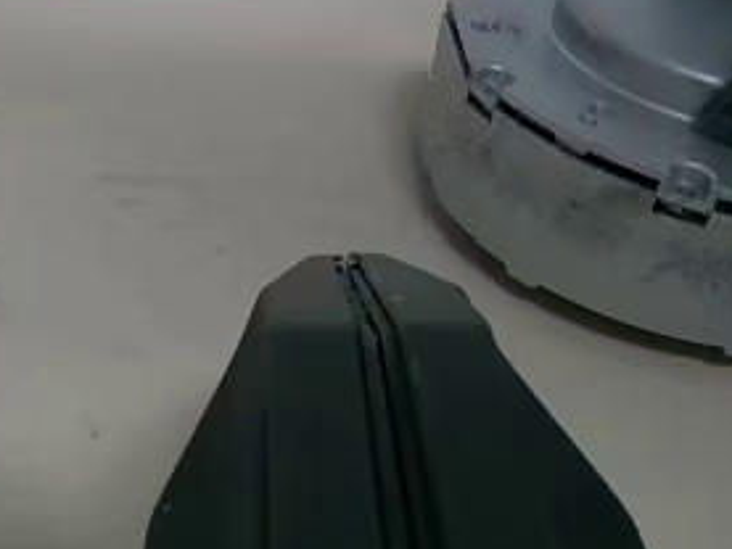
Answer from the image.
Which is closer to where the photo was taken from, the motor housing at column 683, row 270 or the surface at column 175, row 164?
the motor housing at column 683, row 270
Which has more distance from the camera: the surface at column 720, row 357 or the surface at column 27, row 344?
the surface at column 720, row 357
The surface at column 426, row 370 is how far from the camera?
0.074 m
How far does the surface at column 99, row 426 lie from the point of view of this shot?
0.132 m
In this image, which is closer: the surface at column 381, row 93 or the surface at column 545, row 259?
the surface at column 545, row 259
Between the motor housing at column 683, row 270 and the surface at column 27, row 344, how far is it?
0.094 m
